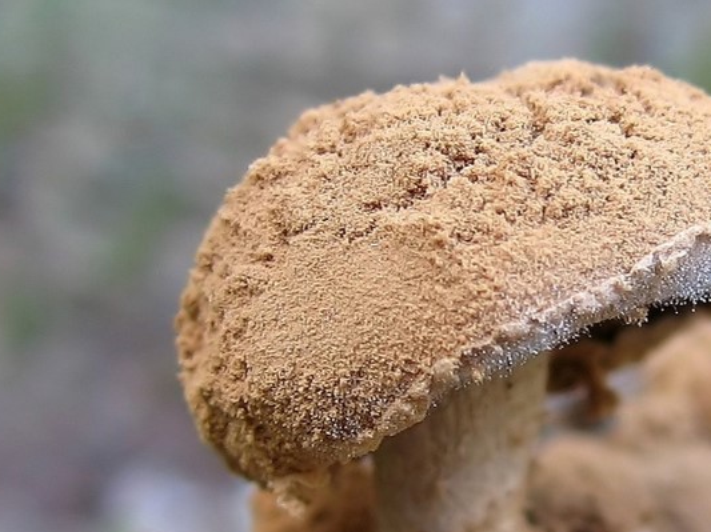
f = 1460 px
> Estimate depth: the mushroom at <464, 302>.
approx. 38 mm
> Give me the direct distance from the surface at <308, 199> to the mushroom at <464, 302>.
approx. 6 mm
> Give me the depth of the surface at <408, 403>.
approx. 38 mm
> So how far away from us is the mushroom stem at <462, 520> in this picture?
approx. 48 mm
> For the log: distance between the mushroom stem at <462, 520> and the surface at <408, 403>?
approx. 11 mm
> how far is the surface at <510, 299> from the surface at <390, 404> in real life
approx. 4 mm
> Please tell me the depth of the surface at <510, 299> as seen from the camera.
approx. 38 mm
